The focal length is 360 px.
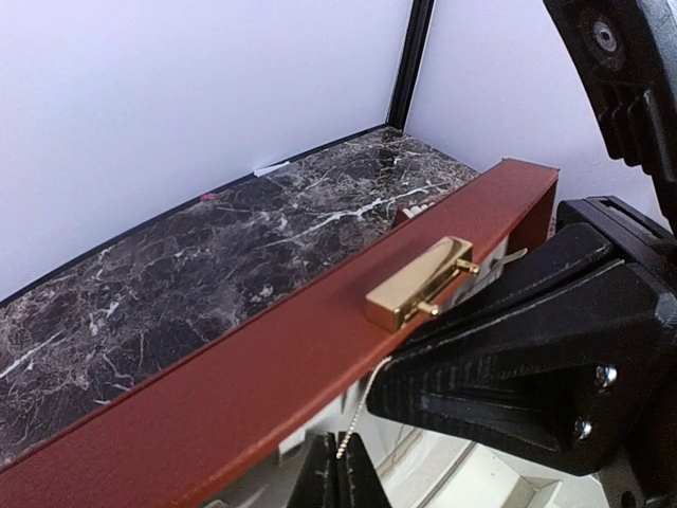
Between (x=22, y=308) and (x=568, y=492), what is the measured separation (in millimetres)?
536

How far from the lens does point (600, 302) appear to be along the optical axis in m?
0.065

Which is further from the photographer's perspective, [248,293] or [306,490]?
[248,293]

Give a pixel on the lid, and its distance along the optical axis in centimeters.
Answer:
(212,402), 6.8 centimeters

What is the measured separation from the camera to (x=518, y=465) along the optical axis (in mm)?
236

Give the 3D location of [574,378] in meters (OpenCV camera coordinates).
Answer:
(0.065, 0.033, 0.077)

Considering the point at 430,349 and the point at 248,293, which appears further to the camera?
the point at 248,293

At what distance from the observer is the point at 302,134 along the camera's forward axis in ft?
1.881

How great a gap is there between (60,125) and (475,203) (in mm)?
377

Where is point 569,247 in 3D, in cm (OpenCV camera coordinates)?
(6.7, -0.2, 8.6)

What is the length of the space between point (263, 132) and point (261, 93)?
6.3cm

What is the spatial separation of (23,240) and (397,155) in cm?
56.3

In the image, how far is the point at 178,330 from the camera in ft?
1.010

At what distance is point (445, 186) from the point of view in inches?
21.38

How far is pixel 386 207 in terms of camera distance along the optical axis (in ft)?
1.578

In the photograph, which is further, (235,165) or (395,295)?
(235,165)

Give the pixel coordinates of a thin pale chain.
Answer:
[358, 413]

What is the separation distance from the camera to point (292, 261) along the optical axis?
388 mm

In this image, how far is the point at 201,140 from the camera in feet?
1.423
